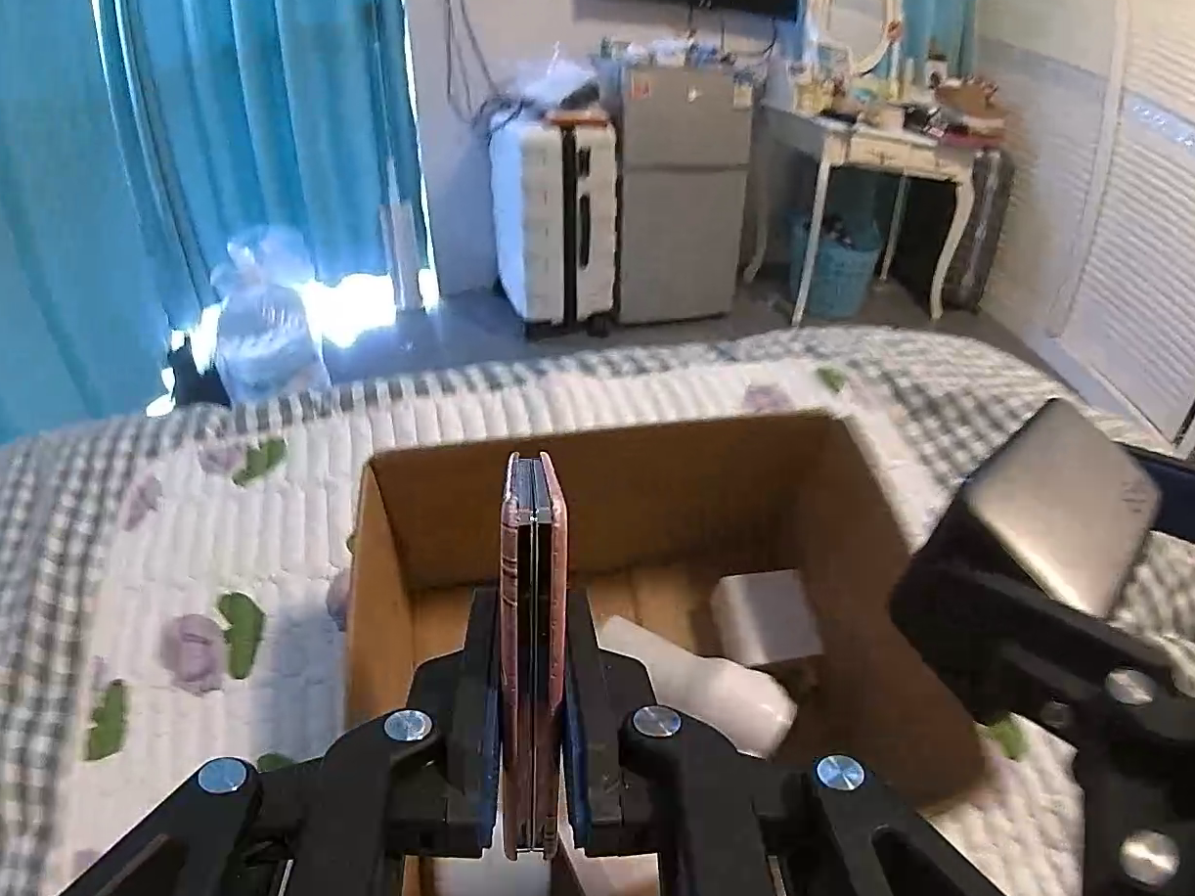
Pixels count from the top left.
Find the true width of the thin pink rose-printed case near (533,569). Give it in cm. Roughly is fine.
That'd be about 1 cm.
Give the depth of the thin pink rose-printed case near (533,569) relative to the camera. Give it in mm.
Around 86 mm.
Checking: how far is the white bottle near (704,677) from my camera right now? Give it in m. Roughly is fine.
Somewhere near 0.24 m.
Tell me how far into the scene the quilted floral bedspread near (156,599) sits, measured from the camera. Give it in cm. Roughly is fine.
29 cm.
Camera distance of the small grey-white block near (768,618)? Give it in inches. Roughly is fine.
11 in from the camera.
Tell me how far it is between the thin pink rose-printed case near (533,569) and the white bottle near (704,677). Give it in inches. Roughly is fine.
approx 8 in
